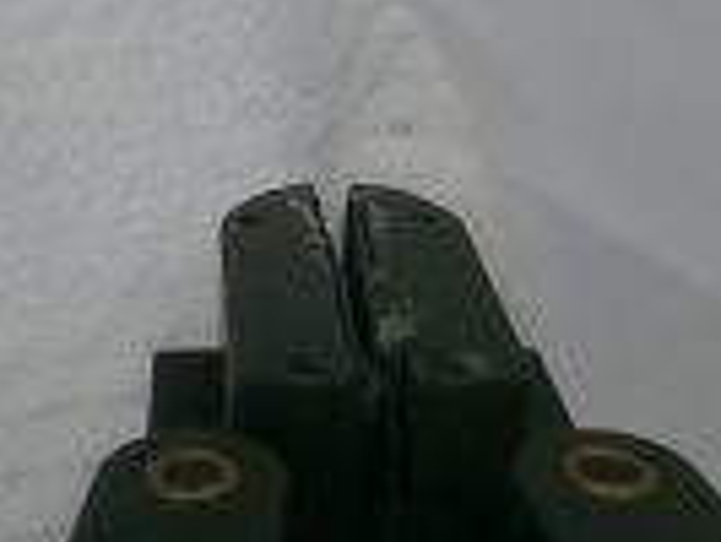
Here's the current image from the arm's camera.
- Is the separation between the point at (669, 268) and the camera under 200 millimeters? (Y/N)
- Y
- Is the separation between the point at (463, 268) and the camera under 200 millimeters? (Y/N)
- Y
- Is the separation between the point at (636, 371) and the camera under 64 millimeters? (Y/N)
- N
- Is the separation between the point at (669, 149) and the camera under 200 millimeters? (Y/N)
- Y
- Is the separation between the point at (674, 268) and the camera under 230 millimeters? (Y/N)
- Y
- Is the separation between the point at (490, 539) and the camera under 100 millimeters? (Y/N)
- Y
